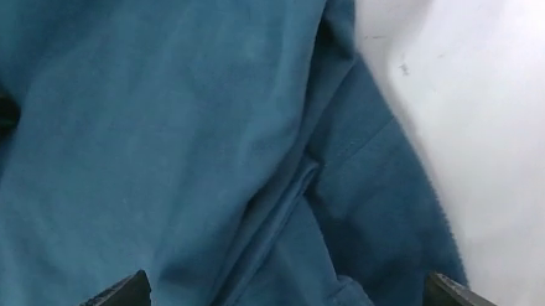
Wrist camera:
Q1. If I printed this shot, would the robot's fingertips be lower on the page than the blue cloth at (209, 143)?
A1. Yes.

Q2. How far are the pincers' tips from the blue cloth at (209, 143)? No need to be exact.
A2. The fingertips are 5 cm from the blue cloth at (209, 143).

